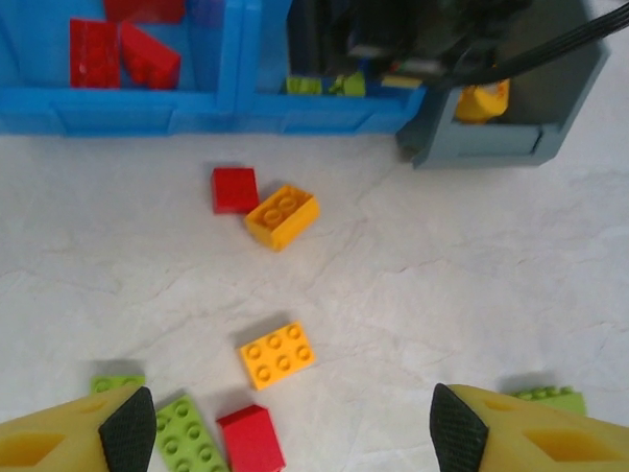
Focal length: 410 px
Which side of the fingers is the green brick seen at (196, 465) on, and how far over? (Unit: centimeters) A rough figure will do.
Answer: I'd say 6 centimetres left.
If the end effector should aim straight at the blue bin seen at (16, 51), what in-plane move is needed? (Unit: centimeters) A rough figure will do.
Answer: Jog 20 centimetres left and 7 centimetres up.
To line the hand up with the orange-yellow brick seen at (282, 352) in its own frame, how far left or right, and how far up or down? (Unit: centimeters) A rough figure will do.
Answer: Move the gripper 1 centimetre left and 12 centimetres down.
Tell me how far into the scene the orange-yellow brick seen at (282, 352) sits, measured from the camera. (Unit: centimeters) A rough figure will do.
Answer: Maybe 29 centimetres.
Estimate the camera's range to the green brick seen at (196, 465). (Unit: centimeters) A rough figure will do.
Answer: Depth: 26 centimetres.
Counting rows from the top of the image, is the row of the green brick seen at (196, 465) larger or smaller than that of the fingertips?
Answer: The row number is larger for the green brick seen at (196, 465).
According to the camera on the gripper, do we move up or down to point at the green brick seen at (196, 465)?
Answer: Down, in its own frame.
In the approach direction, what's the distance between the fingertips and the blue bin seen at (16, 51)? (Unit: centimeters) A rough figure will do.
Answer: That'd be 26 centimetres.
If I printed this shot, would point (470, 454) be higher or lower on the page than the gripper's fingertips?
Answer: In the shot, point (470, 454) appears lower than the gripper's fingertips.
